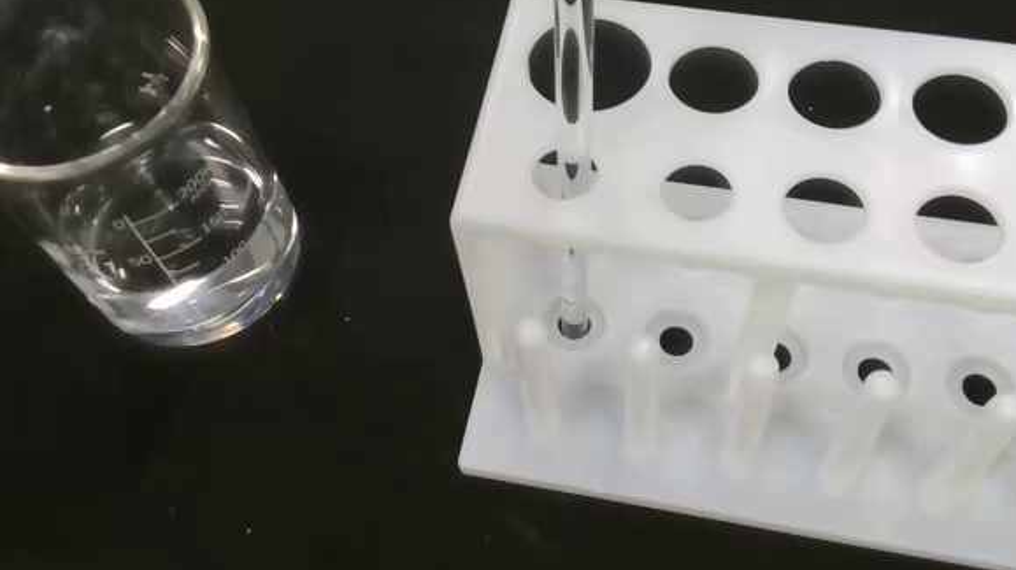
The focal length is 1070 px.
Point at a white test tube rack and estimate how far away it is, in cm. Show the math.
Location: (855, 442)
Edge pixels: (772, 528), (830, 25)
Size in the image = sqrt((830 - 772)^2 + (528 - 25)^2) = 506 px
Real size ≈ 13.2 cm
Depth = focal length * real size / size in the image = 1070 * 13.2 / 506 = 27.9 cm
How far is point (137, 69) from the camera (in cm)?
29.7
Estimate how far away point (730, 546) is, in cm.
28.8
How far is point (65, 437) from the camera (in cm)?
31.0
